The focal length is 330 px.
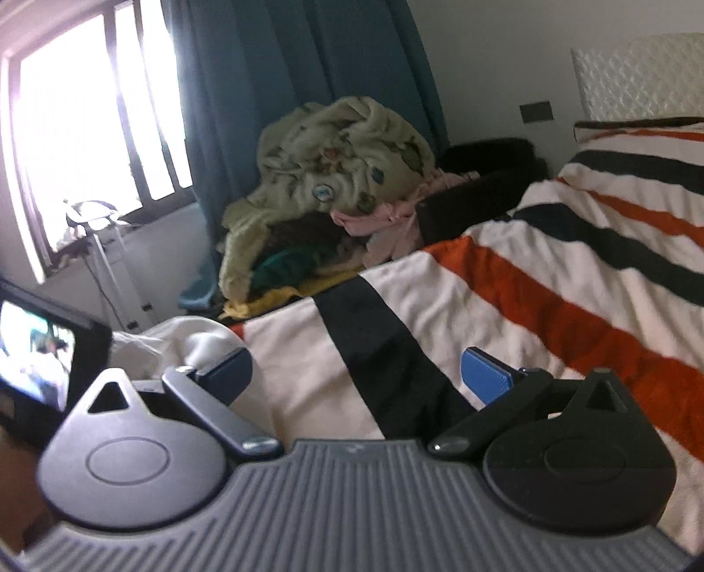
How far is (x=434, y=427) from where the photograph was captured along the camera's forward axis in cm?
26.2

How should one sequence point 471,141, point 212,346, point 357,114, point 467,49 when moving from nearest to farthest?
point 212,346 < point 357,114 < point 467,49 < point 471,141

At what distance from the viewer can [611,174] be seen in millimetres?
588

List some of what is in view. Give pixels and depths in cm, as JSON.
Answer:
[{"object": "garment", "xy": [176, 343], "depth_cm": 34.3}, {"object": "striped blanket", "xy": [550, 286], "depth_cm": 38.5}]

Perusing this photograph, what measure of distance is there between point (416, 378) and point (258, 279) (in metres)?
0.881

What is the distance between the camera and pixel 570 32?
31.13 inches

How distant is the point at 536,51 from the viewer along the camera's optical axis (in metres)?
0.985

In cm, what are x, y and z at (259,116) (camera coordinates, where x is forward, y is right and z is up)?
(137.4, -47.0, 73.6)

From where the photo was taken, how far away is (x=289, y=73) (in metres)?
1.390

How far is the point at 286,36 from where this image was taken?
132.0 cm

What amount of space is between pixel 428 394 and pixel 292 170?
118.4 cm

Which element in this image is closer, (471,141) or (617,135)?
(617,135)

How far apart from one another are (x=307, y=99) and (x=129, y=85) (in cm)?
99.3

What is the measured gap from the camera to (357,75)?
149.3 cm

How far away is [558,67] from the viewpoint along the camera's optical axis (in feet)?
3.061

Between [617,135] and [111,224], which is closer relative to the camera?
[617,135]

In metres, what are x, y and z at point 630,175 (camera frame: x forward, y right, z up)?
(0.547, 0.633, 0.226)

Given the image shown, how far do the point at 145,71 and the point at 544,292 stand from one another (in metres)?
1.917
